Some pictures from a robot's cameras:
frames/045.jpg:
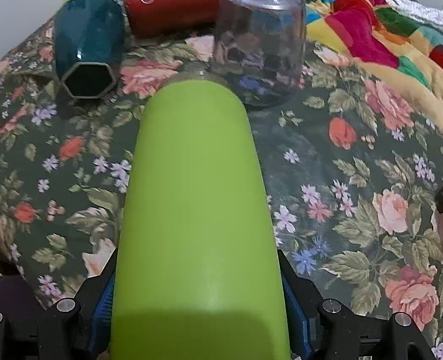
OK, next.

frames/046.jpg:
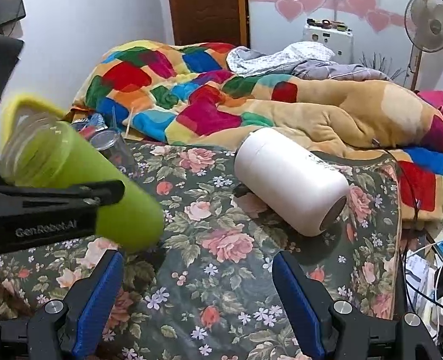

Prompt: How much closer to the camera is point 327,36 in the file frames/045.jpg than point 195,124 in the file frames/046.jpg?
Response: 28.0 cm.

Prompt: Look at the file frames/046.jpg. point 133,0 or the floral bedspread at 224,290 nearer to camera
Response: The floral bedspread at 224,290.

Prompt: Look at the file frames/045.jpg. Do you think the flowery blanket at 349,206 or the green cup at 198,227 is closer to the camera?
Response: The green cup.

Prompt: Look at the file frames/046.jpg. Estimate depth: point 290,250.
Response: 29.6 cm.

